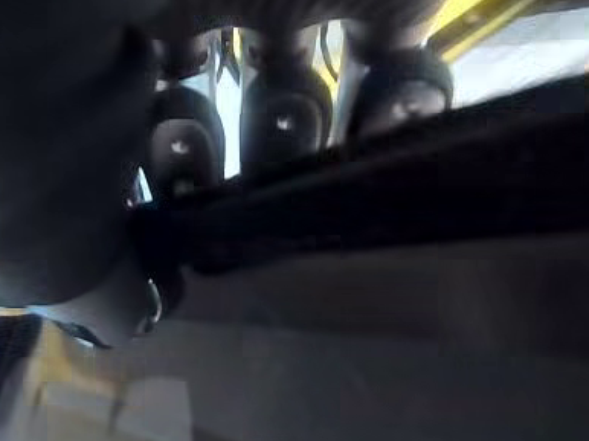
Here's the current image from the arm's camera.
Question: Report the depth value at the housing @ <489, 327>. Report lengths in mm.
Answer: About 82 mm.

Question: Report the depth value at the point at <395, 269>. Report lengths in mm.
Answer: About 91 mm.

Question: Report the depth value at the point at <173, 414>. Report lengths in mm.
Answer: About 117 mm.

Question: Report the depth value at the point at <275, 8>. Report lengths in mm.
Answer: About 74 mm.

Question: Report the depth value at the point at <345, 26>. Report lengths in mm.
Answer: About 93 mm.

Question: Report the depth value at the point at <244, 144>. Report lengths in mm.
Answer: About 110 mm.

